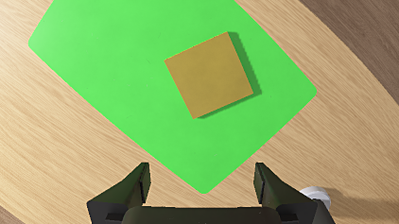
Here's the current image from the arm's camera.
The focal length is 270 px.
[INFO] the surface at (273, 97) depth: 433 mm
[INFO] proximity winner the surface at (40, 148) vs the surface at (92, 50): the surface at (92, 50)
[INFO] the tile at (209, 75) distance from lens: 412 mm
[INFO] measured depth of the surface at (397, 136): 460 mm
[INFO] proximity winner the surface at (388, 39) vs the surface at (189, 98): the surface at (189, 98)
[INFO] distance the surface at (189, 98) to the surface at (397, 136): 442 mm
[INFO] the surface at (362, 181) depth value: 495 mm
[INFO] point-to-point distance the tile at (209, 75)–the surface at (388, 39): 1299 mm
